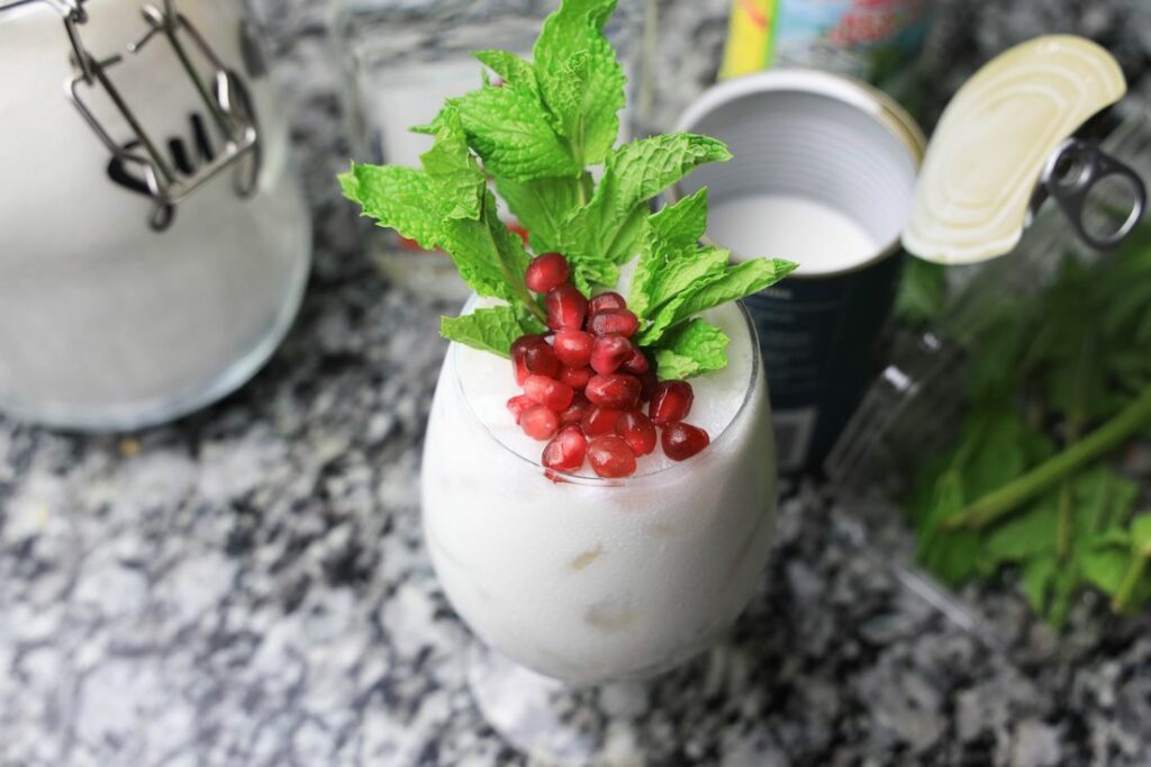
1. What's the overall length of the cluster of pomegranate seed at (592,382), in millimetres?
50
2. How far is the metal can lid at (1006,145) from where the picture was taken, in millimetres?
516
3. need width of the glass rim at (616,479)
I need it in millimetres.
61
